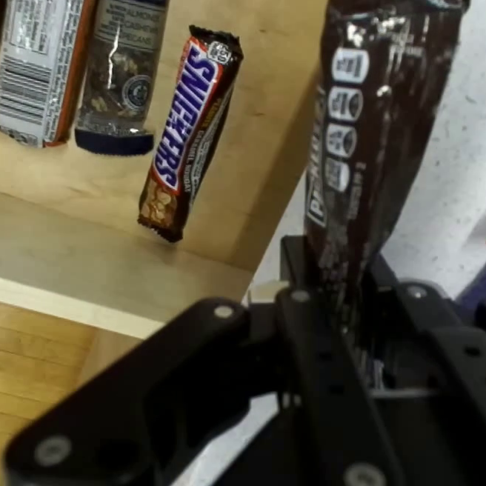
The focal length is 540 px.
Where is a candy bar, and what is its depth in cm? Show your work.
Position in the image: (192, 134)
Endpoints: (160, 236), (220, 31)
Span in pixels = sqrt((220 - 160)^2 + (236 - 31)^2) = 214 px
Actual span ≈ 12.3 cm
Distance = focal length * actual span / span in pixels = 540 * 12.3 / 214 = 31.0 cm
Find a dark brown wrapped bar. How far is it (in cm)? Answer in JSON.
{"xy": [380, 109], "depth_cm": 11.3}
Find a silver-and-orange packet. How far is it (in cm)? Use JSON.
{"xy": [39, 50], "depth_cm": 27.6}
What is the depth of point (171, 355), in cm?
10.4
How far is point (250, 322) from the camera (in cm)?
12.3
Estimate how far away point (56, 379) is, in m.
1.252
